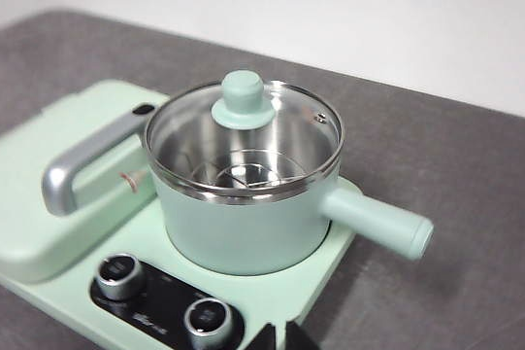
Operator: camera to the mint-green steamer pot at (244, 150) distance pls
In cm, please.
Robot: It's roughly 40.2 cm from the lens.
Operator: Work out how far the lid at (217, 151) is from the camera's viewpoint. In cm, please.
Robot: Close to 40.1 cm.
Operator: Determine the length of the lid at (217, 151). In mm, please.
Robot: Roughly 157 mm at its longest.
